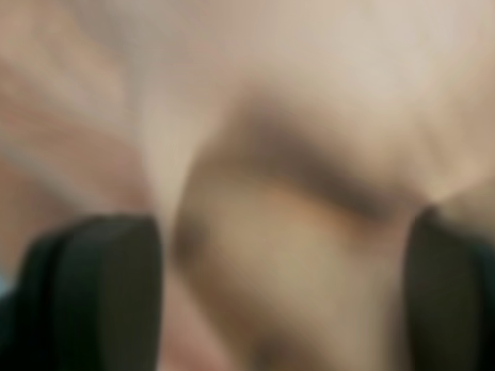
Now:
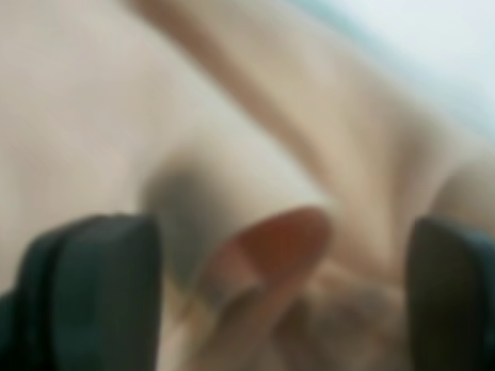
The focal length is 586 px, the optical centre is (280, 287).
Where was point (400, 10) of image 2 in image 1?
out of view
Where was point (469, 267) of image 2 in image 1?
on the gripper
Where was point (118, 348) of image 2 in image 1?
on the gripper
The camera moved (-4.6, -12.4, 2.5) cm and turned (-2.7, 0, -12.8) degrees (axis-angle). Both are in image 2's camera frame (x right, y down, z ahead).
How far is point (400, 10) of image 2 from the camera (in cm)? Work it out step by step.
Match in image 1: out of view, so can't triangulate
Estimated depth ~ 15.4 cm
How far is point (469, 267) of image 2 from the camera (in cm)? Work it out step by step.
Match in image 1: it moves with the camera, so can't triangulate
Estimated depth ~ 8.6 cm
